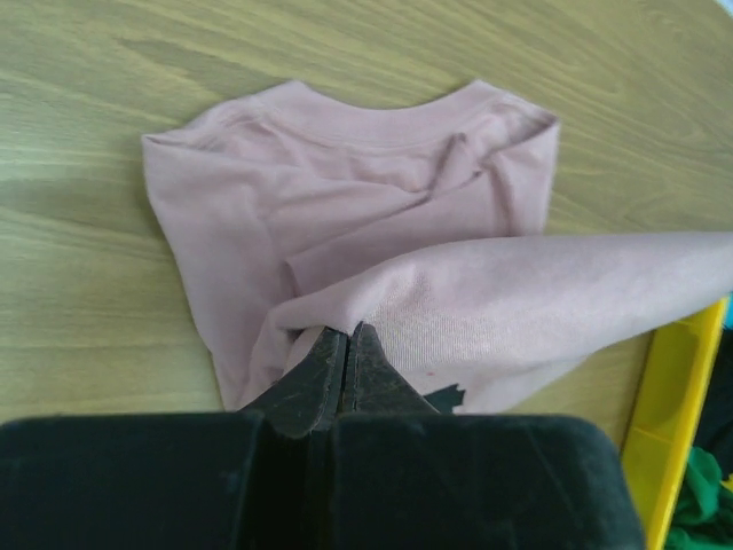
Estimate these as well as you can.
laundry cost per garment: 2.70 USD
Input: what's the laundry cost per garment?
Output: The laundry cost is 2.70 USD per garment.
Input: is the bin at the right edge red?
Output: no, it's yellow
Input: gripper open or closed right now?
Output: The gripper is closed, with its fingertips together on the fabric.
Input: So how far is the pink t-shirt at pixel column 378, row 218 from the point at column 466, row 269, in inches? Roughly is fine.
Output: 5 inches
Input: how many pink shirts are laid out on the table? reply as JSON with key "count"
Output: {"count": 1}
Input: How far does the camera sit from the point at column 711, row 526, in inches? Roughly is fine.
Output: 18 inches
